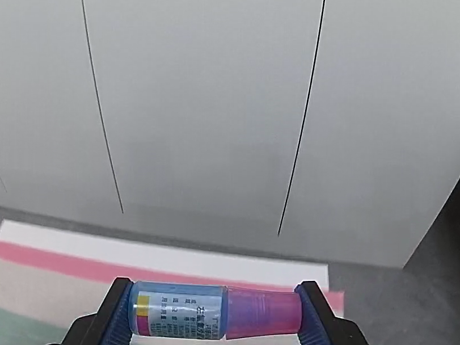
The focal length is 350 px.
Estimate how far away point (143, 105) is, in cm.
75.2
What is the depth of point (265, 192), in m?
0.87
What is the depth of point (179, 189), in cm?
91.9
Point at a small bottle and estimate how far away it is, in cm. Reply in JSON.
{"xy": [186, 311], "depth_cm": 9.8}
